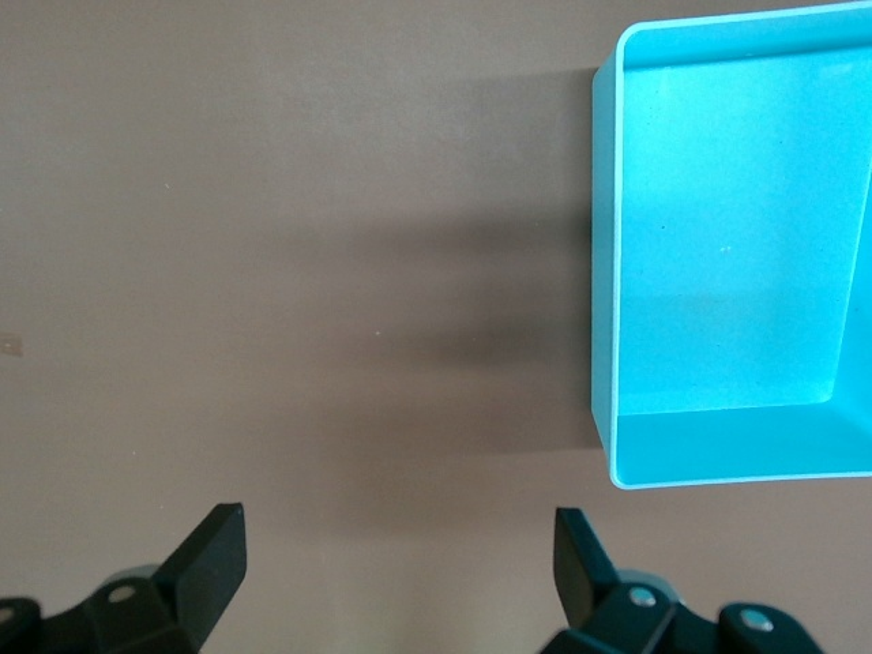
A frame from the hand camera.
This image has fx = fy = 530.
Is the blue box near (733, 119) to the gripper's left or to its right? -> right
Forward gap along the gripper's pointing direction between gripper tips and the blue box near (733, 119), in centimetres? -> about 27.0 cm
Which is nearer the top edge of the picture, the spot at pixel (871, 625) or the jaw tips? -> the jaw tips
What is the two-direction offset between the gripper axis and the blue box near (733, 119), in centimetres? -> right by 24.6 cm, then up by 19.5 cm
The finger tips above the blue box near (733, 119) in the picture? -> no
